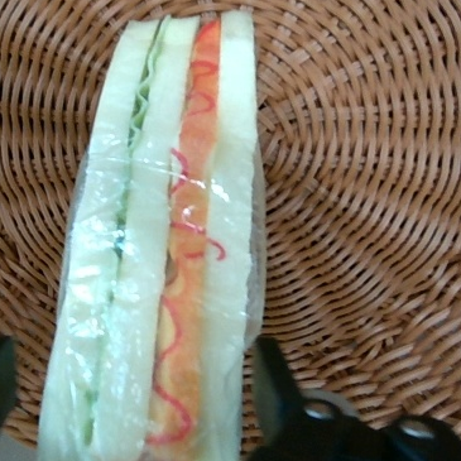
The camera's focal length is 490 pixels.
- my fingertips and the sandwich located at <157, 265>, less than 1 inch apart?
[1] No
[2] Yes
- 1
